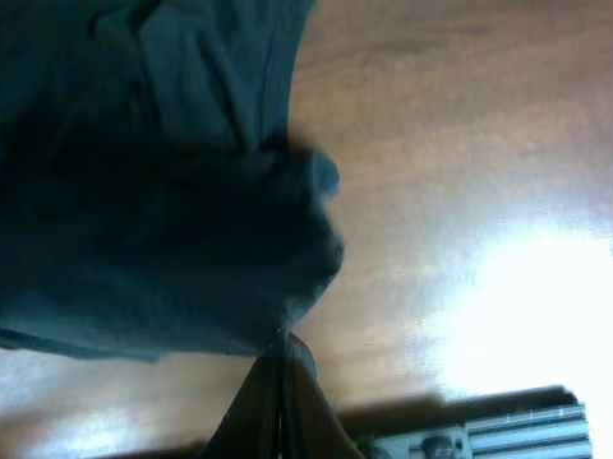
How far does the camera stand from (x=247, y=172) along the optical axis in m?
0.355

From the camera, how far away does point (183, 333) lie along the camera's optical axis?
37.1 centimetres

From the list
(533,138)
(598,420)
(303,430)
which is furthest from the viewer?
(598,420)

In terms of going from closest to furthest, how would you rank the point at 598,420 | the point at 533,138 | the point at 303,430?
the point at 303,430 < the point at 533,138 < the point at 598,420

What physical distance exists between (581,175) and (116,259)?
0.402 m

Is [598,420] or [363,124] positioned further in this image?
[598,420]

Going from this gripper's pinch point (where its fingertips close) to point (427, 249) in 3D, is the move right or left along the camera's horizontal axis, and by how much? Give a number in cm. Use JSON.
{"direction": "right", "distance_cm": 11.1}

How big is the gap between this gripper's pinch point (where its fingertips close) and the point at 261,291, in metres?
0.277

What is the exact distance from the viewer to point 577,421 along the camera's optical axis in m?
0.363

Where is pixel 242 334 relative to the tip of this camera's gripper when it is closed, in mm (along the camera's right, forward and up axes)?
(-52, 277, -61)

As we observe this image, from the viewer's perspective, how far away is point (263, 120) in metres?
0.349

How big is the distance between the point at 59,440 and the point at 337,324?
0.322m

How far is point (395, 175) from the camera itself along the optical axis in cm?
35.9

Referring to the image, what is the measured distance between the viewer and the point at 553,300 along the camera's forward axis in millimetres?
369

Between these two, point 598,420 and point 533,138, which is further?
point 598,420

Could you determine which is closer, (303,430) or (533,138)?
(303,430)

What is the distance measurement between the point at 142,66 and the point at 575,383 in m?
0.464

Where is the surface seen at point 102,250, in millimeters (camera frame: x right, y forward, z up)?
(-184, 362, -19)

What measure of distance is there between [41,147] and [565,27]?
0.447 m

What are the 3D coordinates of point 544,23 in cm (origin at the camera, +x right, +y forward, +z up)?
(18.7, 33.5, 16.2)

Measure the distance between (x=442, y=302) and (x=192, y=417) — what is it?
10.46 inches

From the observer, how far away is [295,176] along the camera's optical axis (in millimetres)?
354

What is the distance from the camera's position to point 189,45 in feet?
1.092

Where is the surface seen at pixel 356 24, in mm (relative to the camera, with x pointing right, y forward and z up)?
(41, 341, 168)

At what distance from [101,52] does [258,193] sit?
177 millimetres

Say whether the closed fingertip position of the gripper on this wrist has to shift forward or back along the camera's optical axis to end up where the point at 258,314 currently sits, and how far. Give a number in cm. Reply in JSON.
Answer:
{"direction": "forward", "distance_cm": 27.6}

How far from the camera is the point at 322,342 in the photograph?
0.386 meters
